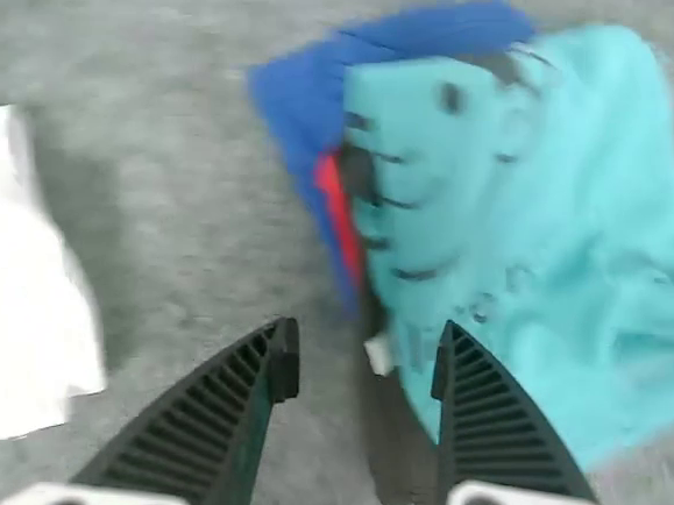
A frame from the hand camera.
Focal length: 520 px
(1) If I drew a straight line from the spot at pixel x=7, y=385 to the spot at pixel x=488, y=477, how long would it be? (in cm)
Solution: 22.2 cm
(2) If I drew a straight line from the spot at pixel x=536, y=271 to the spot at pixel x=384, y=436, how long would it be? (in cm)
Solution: 8.9 cm
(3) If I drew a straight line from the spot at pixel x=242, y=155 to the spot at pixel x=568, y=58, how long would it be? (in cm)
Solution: 14.4 cm
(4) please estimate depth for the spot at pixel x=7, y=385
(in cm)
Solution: 22.8 cm
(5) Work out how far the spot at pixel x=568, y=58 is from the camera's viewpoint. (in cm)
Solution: 19.3 cm
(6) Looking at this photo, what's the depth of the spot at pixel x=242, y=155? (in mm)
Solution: 251 mm
